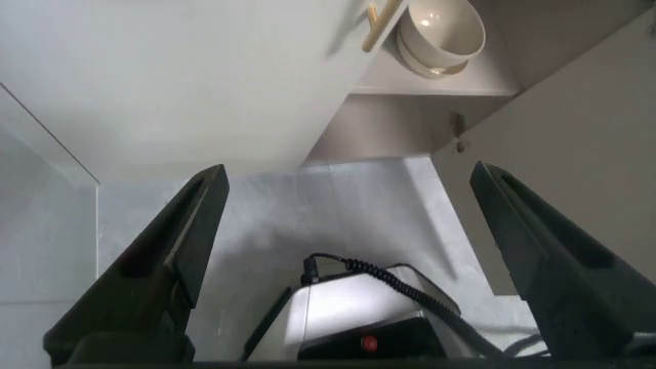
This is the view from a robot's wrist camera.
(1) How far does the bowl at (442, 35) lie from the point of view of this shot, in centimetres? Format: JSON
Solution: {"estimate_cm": 59.8}
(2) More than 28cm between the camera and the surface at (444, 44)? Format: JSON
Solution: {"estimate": true}
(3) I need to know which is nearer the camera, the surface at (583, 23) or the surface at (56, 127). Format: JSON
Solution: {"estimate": "surface at (56, 127)"}
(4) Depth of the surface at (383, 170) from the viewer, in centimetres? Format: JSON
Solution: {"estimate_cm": 96.6}
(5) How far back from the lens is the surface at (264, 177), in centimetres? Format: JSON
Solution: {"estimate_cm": 83.7}
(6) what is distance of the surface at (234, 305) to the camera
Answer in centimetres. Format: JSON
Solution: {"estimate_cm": 75.6}
